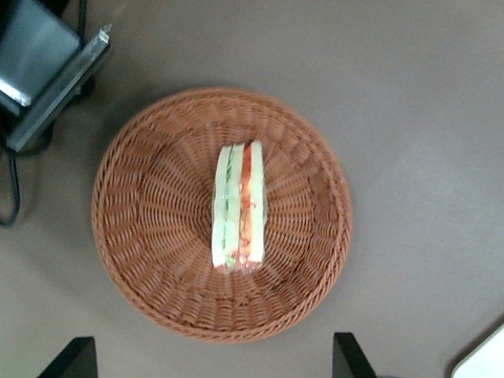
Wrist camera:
the sandwich at column 239, row 206 distance from fingertips (m) ... 0.251
